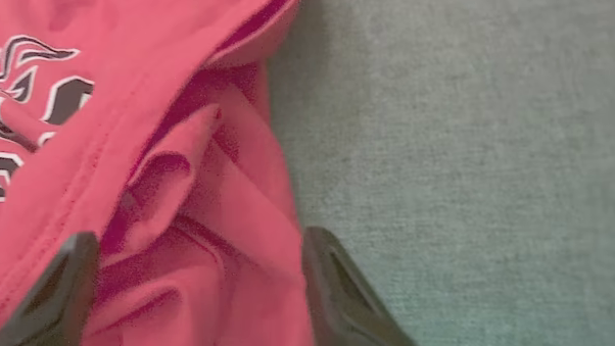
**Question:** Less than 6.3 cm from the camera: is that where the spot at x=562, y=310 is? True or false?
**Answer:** False.

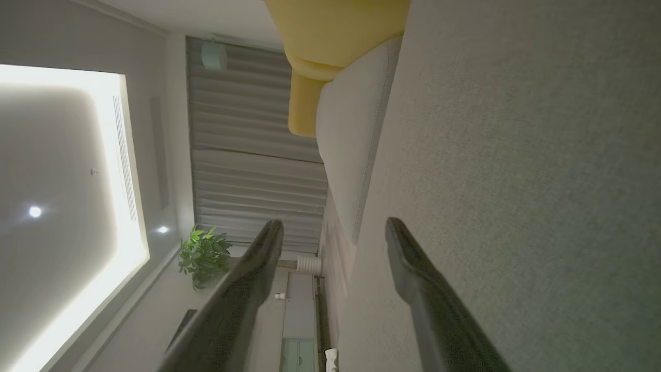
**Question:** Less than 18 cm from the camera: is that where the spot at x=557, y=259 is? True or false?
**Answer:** True.

